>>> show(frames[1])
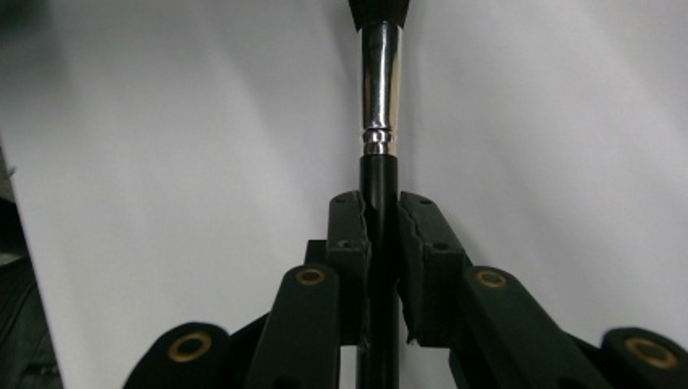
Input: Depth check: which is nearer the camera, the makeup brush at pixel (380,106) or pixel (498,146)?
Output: the makeup brush at pixel (380,106)
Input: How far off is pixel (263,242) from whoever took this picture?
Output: 127 millimetres
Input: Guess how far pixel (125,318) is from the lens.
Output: 125 millimetres
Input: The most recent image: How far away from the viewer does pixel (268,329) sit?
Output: 54 millimetres
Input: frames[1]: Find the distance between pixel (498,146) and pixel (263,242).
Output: 92 millimetres
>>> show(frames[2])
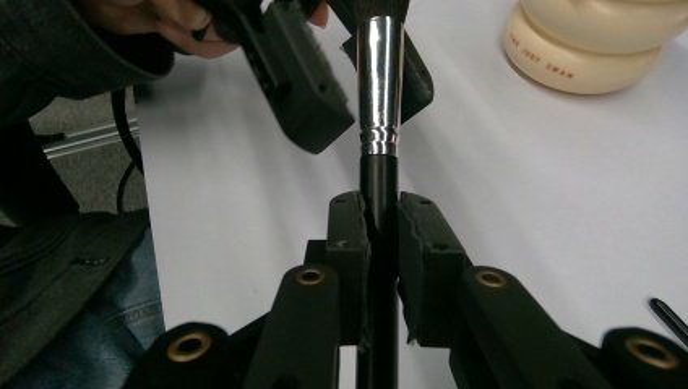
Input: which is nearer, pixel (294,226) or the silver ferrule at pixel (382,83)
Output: the silver ferrule at pixel (382,83)
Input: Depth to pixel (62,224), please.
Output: 296 millimetres
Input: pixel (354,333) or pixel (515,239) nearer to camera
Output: pixel (354,333)
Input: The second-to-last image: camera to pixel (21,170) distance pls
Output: 142 millimetres
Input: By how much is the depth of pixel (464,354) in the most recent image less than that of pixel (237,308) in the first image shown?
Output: 57 millimetres
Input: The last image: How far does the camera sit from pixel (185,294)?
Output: 178 millimetres
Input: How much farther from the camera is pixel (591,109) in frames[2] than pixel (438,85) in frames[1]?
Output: 106 millimetres
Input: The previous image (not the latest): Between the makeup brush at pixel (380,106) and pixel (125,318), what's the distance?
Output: 115 millimetres
